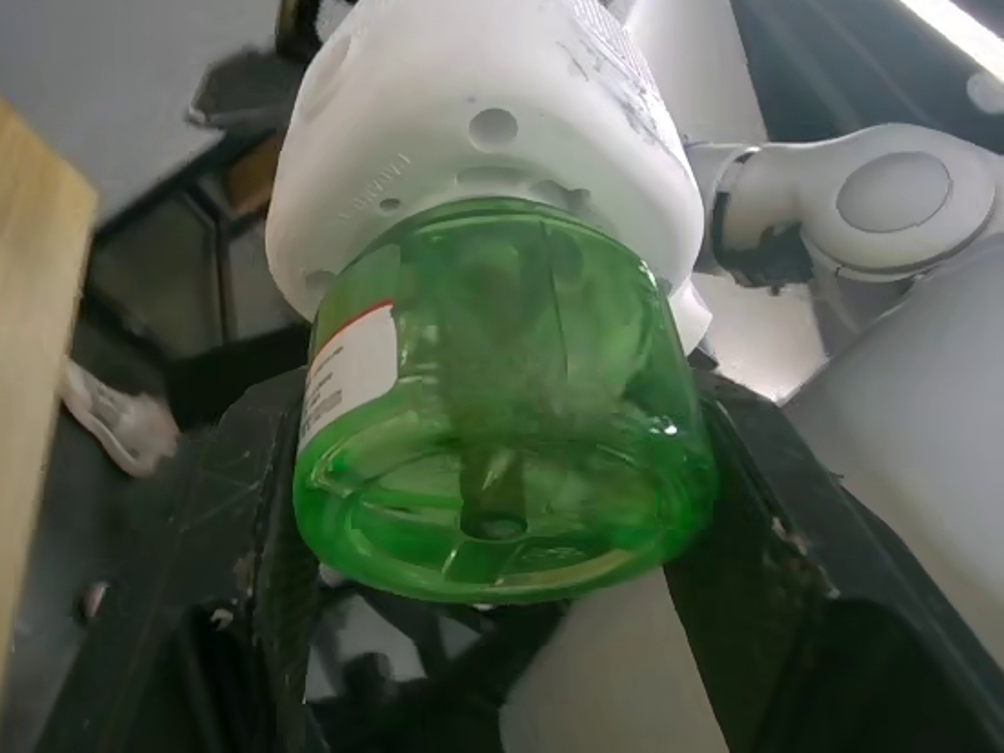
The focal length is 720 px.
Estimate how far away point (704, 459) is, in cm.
6.7
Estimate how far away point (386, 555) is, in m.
0.073
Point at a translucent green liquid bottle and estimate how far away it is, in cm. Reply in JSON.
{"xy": [504, 448], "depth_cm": 6.2}
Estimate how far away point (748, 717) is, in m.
0.067
